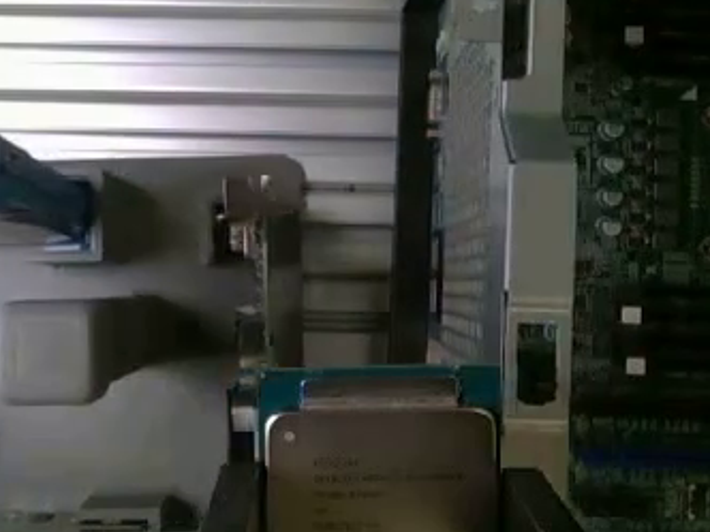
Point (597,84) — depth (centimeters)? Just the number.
36.6
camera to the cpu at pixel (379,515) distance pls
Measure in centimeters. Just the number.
14.2
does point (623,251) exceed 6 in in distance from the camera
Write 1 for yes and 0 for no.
1
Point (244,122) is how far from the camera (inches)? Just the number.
14.9
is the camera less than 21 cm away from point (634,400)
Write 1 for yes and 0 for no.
0
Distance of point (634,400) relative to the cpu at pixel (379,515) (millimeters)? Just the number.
248
